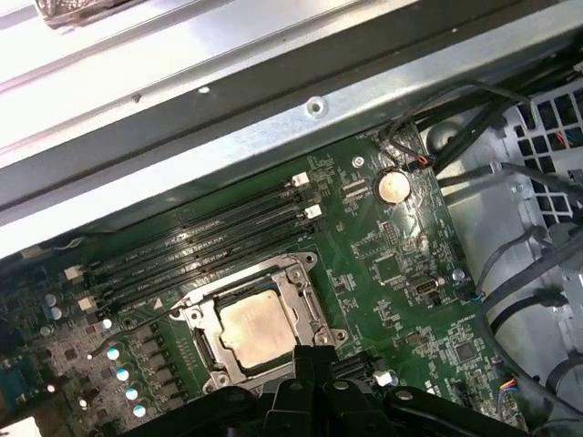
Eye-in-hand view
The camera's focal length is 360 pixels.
Measured from the camera, the cpu at pixel 257,330 is 9 inches away.
Measured from the camera, the spot at pixel 404,32 is 3 inches away.
Measured from the camera, the spot at pixel 131,203 is 3 inches away.
Measured from the camera, the socket at pixel 199,320 is 9 inches away.
Measured from the camera, the spot at pixel 168,258 is 9 inches away.
